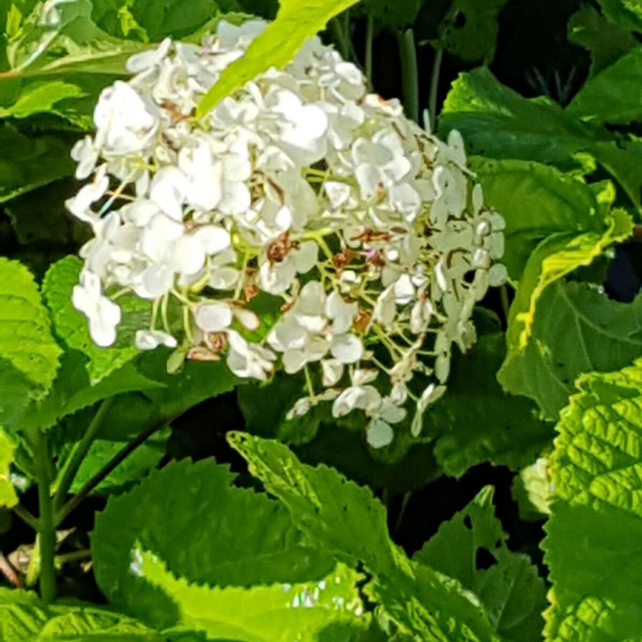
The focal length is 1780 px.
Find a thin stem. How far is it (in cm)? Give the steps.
Pixel: (45, 519)
Edges: (38, 430), (49, 602)
Span in the image = sqrt((49 - 38)^2 + (602 - 430)^2) = 172 px
Physical span ≈ 5.9 cm
Depth = focal length * physical span / span in the image = 1780 * 5.9 / 172 = 61.1 cm
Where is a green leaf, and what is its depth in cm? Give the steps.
Pixel: (198, 538)
Edges: (92, 540), (317, 546)
Span in the image = sqrt((317 - 92)^2 + (546 - 540)^2) = 225 px
Physical span ≈ 7.7 cm
Depth = focal length * physical span / span in the image = 1780 * 7.7 / 225 = 60.9 cm
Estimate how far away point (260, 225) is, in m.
0.502
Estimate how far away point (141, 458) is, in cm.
65.6
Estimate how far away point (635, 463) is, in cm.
50.6
